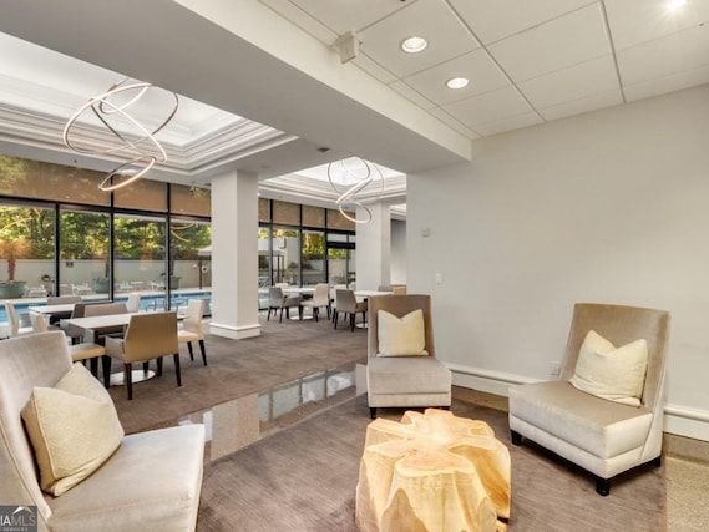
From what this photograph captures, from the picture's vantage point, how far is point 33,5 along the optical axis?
1717 millimetres

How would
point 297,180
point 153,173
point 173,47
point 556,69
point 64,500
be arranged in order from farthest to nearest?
point 297,180 → point 153,173 → point 556,69 → point 173,47 → point 64,500

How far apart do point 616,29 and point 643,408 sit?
241 cm

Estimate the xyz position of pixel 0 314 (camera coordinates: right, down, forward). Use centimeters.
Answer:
(-598, 82, 604)

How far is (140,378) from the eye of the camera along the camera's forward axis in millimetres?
4238

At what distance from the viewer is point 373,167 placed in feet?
26.0

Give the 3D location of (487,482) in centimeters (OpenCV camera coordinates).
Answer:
(70, 113, 185)

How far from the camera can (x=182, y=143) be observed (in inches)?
240

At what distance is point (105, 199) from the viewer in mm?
6880

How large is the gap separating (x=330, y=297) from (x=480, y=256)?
5.06 metres

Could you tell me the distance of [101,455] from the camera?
164 centimetres

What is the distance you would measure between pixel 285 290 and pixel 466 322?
5.27m

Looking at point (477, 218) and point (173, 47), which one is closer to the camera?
point (173, 47)

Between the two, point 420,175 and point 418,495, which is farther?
point 420,175

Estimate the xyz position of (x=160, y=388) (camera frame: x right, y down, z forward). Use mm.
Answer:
(-2136, 1343, 3913)

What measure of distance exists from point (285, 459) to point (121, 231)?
6622mm

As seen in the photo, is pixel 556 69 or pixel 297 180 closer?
pixel 556 69

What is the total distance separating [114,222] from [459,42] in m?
7.22

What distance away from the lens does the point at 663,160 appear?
9.65 feet

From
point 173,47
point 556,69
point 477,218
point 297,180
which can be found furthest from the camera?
point 297,180

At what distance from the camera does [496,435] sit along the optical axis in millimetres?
2843

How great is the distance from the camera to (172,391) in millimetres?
3806

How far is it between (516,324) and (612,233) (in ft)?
3.98
